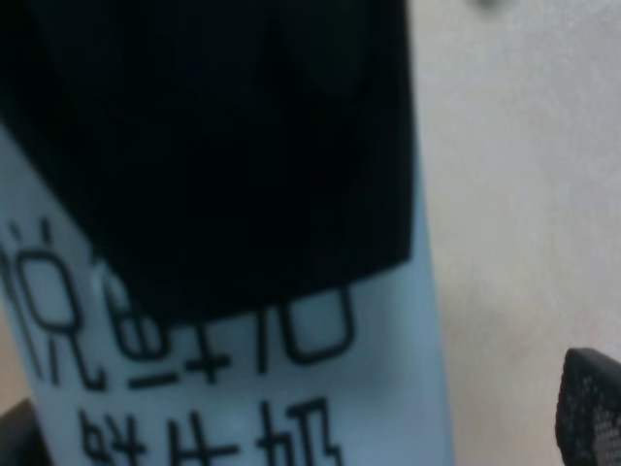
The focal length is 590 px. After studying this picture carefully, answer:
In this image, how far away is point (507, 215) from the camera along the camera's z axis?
0.334m

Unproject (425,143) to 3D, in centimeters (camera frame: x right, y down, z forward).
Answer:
(6.5, -5.2, 33.8)

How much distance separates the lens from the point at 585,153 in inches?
13.81

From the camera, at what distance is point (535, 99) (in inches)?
13.99

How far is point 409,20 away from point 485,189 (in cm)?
11.2

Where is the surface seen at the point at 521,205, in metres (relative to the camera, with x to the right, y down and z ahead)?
(0.118, -0.016, 0.337)

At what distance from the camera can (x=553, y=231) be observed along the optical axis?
0.335 m

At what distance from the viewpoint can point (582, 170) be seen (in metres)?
0.348

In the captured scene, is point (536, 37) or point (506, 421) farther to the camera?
point (536, 37)

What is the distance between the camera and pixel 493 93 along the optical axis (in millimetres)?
352

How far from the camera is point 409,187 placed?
1.076ft

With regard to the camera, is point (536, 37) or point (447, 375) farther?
point (536, 37)

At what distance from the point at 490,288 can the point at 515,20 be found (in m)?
0.170

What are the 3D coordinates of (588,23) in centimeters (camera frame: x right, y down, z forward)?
(17.3, -13.2, 37.4)

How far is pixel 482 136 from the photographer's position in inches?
13.55

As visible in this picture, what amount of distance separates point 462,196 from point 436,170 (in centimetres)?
2.1

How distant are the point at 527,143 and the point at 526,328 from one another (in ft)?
0.354

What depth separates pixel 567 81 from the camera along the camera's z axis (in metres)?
0.361

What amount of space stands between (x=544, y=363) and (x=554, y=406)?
0.022 metres

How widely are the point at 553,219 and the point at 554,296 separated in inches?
1.73
